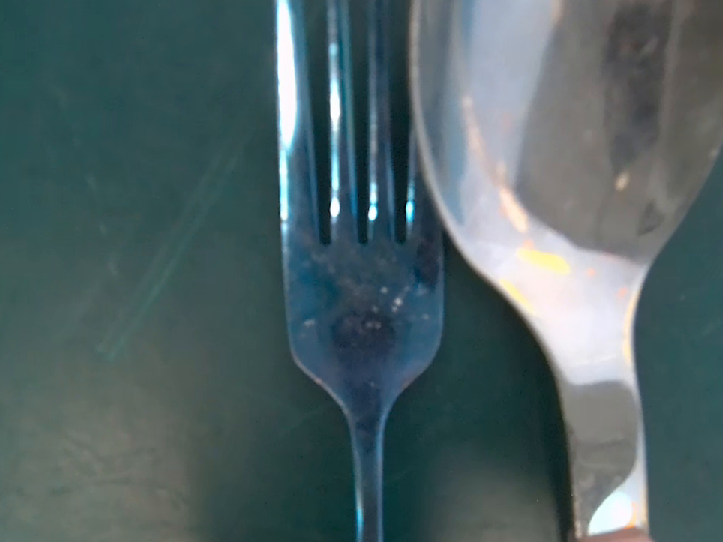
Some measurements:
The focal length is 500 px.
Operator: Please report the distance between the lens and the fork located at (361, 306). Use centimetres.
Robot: about 7.7 cm
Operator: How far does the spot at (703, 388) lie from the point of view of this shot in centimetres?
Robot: about 8.2 cm
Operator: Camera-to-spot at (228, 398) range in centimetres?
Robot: about 8.3 cm
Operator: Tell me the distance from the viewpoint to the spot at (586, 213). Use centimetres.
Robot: about 7.2 cm
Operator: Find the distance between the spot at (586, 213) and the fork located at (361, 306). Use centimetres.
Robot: about 3.5 cm
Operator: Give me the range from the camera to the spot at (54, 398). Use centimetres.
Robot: about 8.4 cm
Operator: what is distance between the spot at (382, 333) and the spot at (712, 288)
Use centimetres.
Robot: about 5.4 cm
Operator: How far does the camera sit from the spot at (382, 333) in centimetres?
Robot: about 7.7 cm
